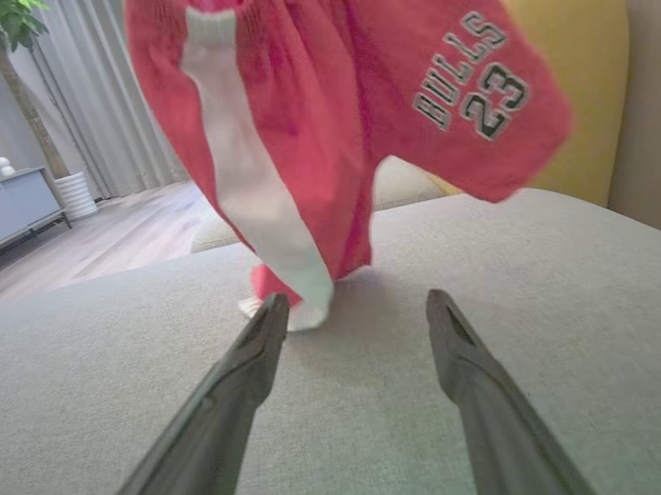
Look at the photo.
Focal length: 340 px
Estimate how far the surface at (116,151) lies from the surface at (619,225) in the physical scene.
4.31 metres.
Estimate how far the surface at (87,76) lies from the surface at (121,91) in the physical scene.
0.31 metres.
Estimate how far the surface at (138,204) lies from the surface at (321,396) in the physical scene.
3.43 metres.
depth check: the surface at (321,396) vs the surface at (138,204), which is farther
The surface at (138,204).
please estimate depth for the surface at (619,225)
0.35 metres.
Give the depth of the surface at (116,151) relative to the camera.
3.69 metres.
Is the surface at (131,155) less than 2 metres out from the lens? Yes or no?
No.
